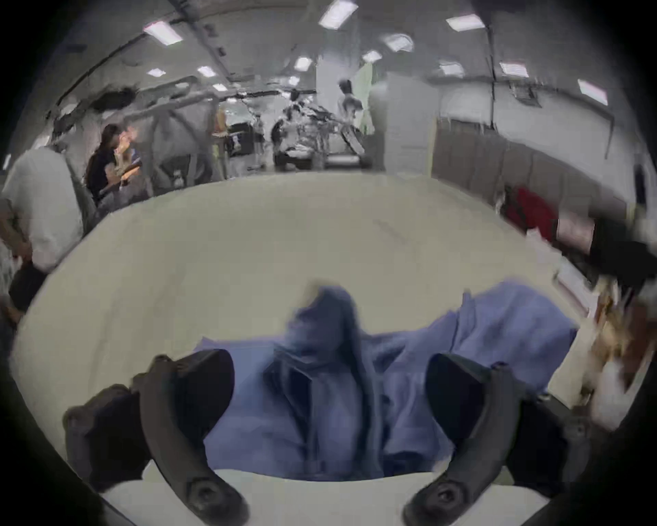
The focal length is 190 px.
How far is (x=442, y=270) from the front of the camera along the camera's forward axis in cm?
28.6

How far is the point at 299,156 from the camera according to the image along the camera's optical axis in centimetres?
307.9

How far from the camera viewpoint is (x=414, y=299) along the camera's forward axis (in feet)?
0.77

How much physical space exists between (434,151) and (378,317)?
120.2 centimetres

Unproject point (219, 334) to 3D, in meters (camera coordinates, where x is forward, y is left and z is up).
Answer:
(0.173, 0.114, -0.074)

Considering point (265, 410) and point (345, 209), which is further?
point (345, 209)

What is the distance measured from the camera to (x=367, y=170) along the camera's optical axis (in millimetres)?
2623

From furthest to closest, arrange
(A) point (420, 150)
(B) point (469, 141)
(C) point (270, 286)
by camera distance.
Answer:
(A) point (420, 150) > (B) point (469, 141) > (C) point (270, 286)

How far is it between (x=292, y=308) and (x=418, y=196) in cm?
61.8

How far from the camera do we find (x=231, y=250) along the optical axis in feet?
0.97

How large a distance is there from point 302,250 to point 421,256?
202 millimetres

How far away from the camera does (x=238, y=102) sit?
4495 mm

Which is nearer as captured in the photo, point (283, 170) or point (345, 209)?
point (345, 209)

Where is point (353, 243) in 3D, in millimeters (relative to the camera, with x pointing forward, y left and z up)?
(331, -43, 35)

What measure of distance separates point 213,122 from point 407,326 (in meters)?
1.10

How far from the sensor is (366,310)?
0.22 metres

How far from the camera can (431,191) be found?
0.71 m

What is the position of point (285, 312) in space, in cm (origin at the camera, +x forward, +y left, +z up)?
(20.7, 4.8, -5.3)

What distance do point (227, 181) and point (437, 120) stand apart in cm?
121.6

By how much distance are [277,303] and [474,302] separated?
0.26 meters

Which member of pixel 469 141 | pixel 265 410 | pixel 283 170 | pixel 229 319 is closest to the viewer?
pixel 265 410

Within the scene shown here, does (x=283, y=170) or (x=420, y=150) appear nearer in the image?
(x=420, y=150)

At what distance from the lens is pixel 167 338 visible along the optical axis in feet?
0.51
